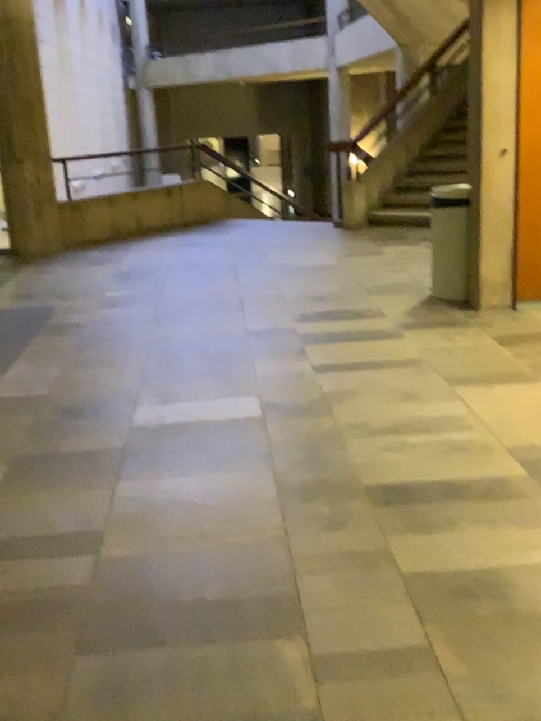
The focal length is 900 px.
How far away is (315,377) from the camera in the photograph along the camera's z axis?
177 inches

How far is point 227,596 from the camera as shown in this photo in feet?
8.36

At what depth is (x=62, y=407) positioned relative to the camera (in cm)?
429

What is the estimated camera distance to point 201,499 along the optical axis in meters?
3.18

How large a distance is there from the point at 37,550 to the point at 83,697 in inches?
32.3

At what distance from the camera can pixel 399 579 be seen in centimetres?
259

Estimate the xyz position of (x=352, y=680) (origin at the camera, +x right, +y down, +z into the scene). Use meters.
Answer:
(0.20, 0.76, 2.15)

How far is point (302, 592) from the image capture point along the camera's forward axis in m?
2.55

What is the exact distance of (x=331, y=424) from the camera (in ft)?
12.7

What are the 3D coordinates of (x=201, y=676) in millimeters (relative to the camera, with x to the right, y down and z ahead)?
(-169, 771, 2199)

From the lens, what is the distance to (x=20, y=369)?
4.96 m

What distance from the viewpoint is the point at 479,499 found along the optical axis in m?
3.09

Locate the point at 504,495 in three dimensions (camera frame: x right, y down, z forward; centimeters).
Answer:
(81, 46, 311)
